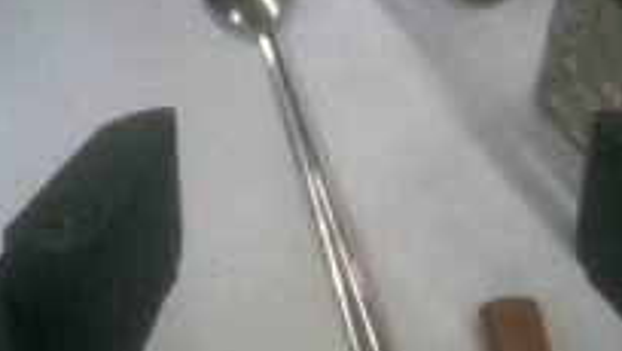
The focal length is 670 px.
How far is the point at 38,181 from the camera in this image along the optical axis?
0.235 meters

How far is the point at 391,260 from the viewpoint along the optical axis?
20.4 centimetres

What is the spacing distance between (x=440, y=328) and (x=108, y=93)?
142mm

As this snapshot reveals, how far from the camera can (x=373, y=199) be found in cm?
21.1

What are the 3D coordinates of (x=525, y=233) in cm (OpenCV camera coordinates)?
(6.4, 1.7, 20.0)

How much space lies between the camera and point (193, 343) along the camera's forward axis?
206 millimetres

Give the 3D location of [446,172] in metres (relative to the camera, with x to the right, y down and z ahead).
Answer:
(0.043, -0.001, 0.210)

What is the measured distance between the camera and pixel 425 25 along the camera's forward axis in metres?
0.230

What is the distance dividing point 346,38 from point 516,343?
0.115 meters

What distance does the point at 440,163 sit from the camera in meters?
0.211

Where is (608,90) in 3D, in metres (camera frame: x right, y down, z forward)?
(0.075, -0.022, 0.165)

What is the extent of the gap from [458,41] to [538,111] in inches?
1.44

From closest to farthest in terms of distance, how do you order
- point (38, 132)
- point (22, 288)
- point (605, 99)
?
point (22, 288) < point (605, 99) < point (38, 132)

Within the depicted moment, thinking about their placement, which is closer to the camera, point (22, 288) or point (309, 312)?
point (22, 288)

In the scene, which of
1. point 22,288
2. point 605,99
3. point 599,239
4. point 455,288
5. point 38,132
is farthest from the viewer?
point 38,132

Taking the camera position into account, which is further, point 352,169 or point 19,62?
point 19,62

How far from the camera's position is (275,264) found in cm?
21.0

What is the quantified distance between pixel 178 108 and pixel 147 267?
0.517 feet

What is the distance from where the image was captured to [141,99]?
239 millimetres

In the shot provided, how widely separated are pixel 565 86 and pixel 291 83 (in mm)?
92

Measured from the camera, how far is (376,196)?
21.2 cm

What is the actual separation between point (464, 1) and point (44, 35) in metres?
0.162

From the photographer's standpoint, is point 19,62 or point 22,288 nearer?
point 22,288
